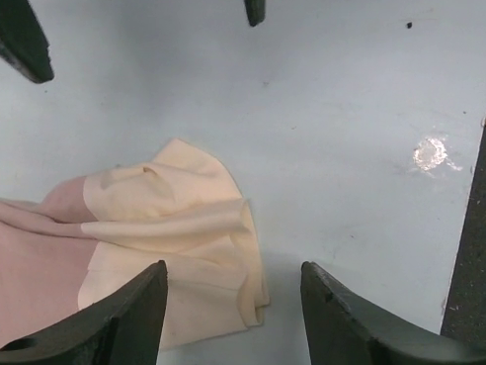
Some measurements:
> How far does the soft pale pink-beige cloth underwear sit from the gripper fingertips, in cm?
~12.6 centimetres
